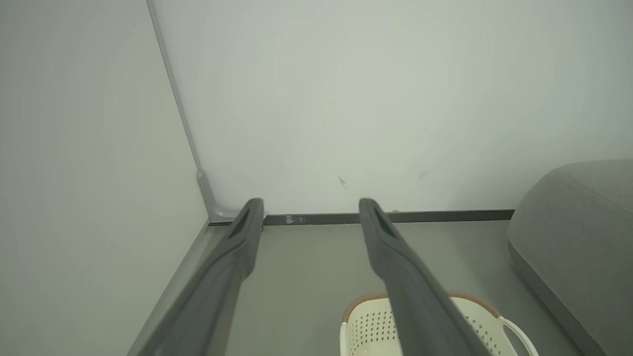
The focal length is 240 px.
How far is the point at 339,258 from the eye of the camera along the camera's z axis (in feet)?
2.625

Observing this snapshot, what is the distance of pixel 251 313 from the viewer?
2.131 feet

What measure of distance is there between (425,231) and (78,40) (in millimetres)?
1074

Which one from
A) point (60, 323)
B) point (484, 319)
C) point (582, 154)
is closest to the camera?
point (60, 323)

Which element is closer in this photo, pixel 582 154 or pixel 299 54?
pixel 299 54

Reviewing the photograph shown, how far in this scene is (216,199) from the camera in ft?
3.030

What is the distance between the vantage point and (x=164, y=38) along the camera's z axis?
67.1 centimetres

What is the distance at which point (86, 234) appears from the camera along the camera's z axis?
1.410ft

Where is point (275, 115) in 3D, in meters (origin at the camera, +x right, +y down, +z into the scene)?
(-0.132, -0.237, 0.759)

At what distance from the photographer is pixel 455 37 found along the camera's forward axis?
62.1 centimetres

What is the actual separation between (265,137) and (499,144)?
76.6 centimetres

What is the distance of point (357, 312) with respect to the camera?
0.490 metres

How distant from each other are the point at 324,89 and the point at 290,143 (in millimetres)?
204

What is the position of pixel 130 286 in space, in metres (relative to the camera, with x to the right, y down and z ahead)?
(-0.421, 0.218, 0.520)

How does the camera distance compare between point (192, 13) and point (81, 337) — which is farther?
point (192, 13)

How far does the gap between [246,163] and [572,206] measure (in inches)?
34.82

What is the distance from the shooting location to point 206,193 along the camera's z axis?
0.872m

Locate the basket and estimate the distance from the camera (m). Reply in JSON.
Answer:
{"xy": [363, 327], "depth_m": 0.523}
